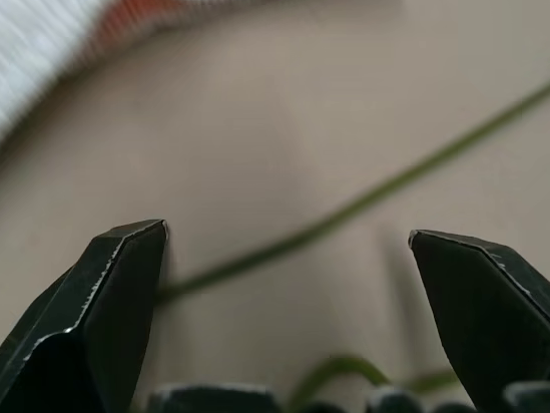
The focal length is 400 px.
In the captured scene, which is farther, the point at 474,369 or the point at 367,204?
the point at 367,204

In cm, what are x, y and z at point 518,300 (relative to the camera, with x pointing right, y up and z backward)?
(4.0, -1.5, -6.6)

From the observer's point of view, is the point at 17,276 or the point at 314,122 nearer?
the point at 17,276

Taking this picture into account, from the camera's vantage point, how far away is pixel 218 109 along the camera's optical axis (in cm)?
11.2

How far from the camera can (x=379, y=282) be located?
11.3 cm

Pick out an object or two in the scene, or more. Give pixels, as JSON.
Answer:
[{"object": "wire hanger", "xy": [415, 169]}]

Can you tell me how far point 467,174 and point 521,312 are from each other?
0.08m

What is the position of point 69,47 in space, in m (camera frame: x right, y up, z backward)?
(-0.051, 0.039, -0.096)

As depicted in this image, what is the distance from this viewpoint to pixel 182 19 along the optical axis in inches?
4.43

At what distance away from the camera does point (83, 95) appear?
0.325ft

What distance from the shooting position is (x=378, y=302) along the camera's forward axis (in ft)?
0.37

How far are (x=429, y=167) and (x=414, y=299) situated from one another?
0.138 feet

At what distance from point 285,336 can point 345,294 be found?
0.81 inches

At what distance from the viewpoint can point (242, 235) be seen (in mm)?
105

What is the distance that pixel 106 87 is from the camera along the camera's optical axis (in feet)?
0.33

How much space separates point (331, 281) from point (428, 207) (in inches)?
1.63

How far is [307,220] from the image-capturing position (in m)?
0.11

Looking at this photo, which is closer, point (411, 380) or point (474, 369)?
point (474, 369)
